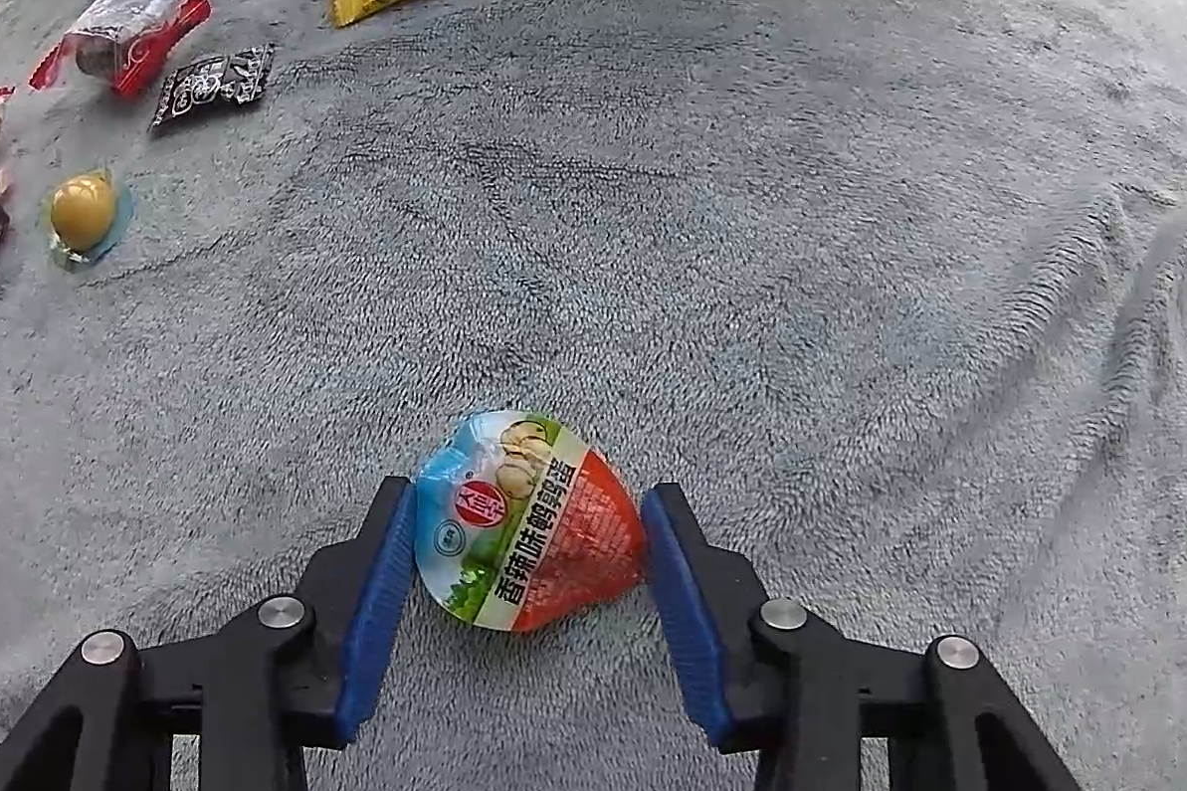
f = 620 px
Does the round foil-lidded snack cup at (x=526, y=520) surpass 2 cm in width?
Yes.
Now find how far the round foil-lidded snack cup at (x=526, y=520) is from the grey blanket at (x=818, y=211). Report lengths in centimetres.
10.5 cm.
Which is farther from the spot the photo was taken from, the grey blanket at (x=818, y=211) or the round foil-lidded snack cup at (x=526, y=520)?
The grey blanket.
